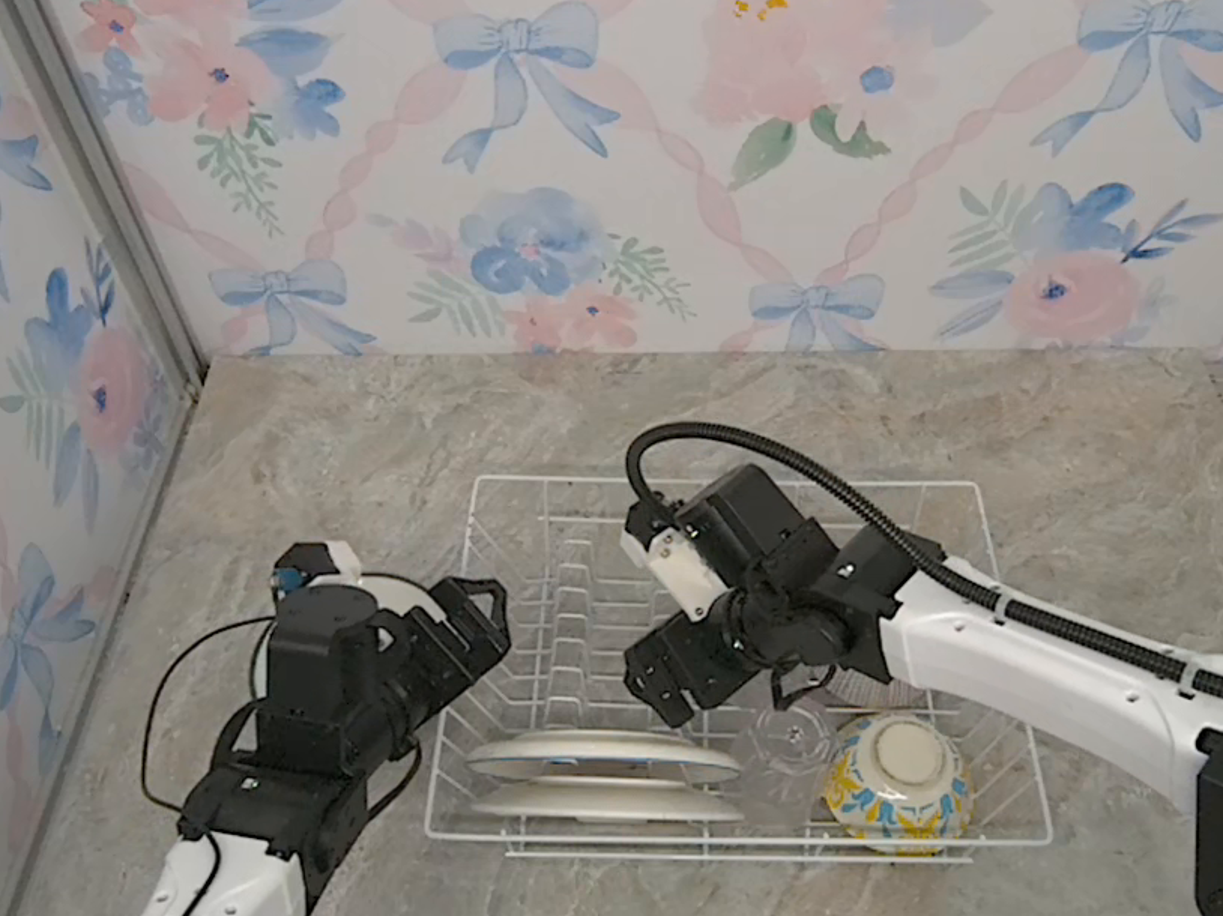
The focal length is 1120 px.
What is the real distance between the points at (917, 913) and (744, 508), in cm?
39.7
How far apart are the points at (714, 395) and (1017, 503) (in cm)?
33.0
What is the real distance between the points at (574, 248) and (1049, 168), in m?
0.468
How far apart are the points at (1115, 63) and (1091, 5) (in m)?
0.067
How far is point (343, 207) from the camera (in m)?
1.105
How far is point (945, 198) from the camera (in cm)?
109.5
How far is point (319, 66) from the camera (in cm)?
99.7
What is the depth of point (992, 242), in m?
1.138
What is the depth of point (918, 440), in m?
1.165
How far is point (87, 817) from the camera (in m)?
0.915
